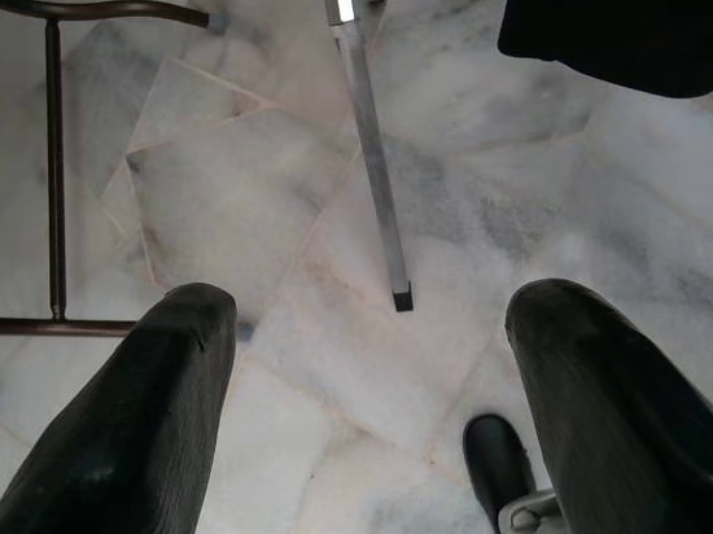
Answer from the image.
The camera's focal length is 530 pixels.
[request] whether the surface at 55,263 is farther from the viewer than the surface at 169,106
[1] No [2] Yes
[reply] 1
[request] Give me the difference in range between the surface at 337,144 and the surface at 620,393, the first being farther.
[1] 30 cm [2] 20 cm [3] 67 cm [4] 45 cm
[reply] 3
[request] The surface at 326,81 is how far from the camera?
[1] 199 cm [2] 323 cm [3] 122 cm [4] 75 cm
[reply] 4
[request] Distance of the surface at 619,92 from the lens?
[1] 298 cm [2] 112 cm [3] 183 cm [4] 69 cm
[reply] 4
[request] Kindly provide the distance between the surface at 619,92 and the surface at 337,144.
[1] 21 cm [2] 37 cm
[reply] 2
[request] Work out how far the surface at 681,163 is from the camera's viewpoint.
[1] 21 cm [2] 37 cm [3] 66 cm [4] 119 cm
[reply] 3
